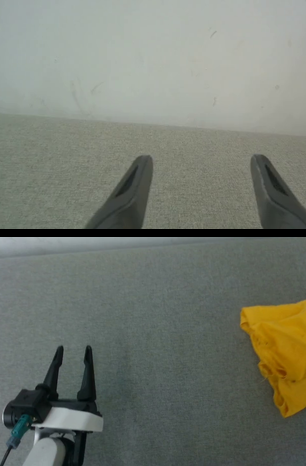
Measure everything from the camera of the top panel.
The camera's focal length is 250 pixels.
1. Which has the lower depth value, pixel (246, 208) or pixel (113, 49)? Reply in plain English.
Pixel (246, 208) is closer.
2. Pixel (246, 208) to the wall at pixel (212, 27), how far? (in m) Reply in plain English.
Estimated: 0.317 m.
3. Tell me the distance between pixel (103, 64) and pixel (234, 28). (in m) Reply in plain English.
About 0.239 m, straight-line.
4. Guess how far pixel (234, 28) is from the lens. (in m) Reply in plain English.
I'd say 0.426 m.
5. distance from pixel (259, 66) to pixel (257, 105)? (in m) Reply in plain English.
Just about 0.087 m.
